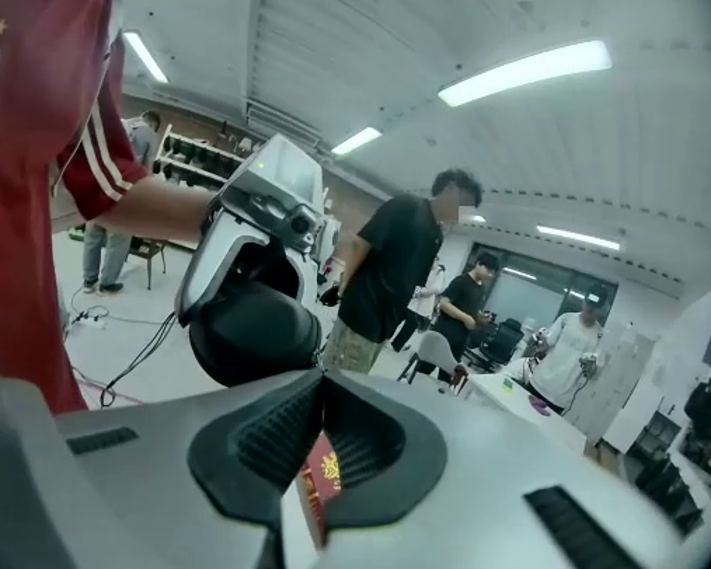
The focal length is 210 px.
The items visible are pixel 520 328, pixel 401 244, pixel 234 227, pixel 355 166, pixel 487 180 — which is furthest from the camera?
pixel 355 166

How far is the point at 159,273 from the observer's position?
7.231 feet

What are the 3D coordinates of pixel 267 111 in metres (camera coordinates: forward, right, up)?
(2.602, -1.368, 2.819)

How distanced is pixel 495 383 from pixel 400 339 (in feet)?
6.077

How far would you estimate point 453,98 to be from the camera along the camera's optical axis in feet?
3.943

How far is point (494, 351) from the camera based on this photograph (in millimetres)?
3685

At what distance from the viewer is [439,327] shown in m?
1.960

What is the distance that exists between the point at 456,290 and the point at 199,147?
164.64 inches

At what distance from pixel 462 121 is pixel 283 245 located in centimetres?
268.9

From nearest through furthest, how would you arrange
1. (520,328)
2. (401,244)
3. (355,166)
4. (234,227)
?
(234,227), (401,244), (520,328), (355,166)

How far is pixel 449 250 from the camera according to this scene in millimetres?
5293

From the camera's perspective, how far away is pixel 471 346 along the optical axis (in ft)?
13.132

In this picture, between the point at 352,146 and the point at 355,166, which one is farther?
the point at 355,166

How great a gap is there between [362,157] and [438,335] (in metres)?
3.592

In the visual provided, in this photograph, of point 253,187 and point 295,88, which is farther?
point 295,88

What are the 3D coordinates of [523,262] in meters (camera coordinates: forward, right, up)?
(4.157, 3.771, 0.417)

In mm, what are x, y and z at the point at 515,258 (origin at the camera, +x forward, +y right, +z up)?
(4336, 3686, 530)

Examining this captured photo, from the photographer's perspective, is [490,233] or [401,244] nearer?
[401,244]

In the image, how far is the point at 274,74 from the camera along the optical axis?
71.90 inches

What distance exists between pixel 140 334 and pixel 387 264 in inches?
82.62

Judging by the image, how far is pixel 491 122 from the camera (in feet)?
5.420

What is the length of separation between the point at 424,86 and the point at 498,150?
3.871 ft

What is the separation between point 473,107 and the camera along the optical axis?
1559mm
